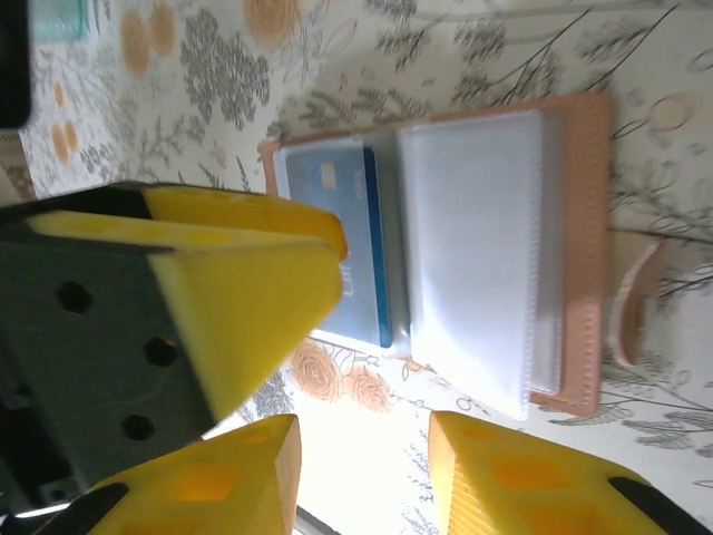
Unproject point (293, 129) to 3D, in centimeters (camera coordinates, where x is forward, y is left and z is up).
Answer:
(21.4, 3.3, 6.7)

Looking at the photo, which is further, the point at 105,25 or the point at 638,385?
the point at 105,25

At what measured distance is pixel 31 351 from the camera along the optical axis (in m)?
0.078

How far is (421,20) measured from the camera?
0.156 m

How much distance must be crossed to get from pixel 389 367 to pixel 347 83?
0.131 m

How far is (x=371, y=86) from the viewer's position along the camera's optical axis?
6.97 inches

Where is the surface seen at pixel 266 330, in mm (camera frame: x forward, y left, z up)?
(89, 19, -13)

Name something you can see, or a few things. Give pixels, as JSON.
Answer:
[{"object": "blue credit card", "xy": [348, 251]}]

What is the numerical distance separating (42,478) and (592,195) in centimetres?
15.8

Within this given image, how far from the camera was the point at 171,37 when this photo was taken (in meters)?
0.262

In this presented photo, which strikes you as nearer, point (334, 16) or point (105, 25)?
point (334, 16)

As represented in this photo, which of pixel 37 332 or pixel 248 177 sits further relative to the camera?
pixel 248 177

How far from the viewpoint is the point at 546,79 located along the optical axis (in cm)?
13.4

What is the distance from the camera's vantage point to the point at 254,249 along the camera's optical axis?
8.6 centimetres

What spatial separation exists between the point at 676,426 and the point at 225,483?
0.453 feet

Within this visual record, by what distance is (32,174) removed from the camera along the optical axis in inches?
21.01

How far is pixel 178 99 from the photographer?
27.5 centimetres

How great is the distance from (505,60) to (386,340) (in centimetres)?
11.6
